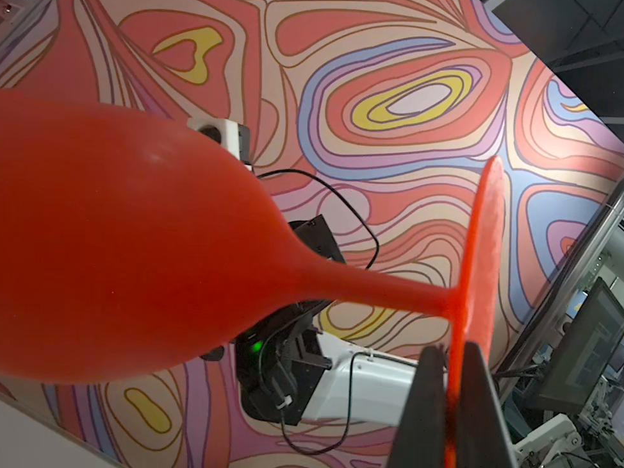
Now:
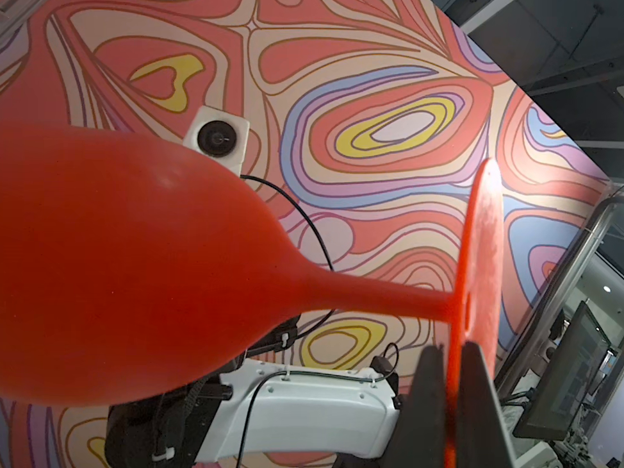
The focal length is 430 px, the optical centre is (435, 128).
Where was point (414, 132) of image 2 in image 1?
[430, 105]
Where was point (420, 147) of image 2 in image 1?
[436, 120]
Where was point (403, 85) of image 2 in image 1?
[419, 57]
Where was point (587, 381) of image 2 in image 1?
[607, 357]
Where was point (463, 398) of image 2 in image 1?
on the gripper
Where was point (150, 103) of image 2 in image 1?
[173, 75]
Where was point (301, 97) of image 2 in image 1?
[317, 69]
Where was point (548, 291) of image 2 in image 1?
[566, 267]
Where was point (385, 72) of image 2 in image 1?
[401, 43]
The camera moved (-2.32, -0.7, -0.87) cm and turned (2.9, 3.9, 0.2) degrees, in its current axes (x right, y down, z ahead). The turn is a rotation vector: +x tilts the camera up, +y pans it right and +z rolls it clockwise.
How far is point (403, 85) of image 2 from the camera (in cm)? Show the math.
In image 1: (419, 57)
Lens distortion: small
With the camera's turn undone = (419, 57) rotated by (-2.9, -3.9, -0.2) degrees = (390, 79)
Disparity in x = 390 - 403 = -13 px
Pixels from centre = 390 - 435 = -45 px
Depth = (focal length * move right - pixels from centre * move ahead) / disparity = (430 * (-2.32) - (-45) * (-0.87)) / (-13) = (-997.6 - 39.15) / (-13) = -1036.75 / (-13) = 79.8 cm
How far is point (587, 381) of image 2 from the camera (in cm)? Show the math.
In image 1: (607, 357)
Lens distortion: small, but non-square pixels can throw off triangulation
Depth by eye ≈ 91.4 cm
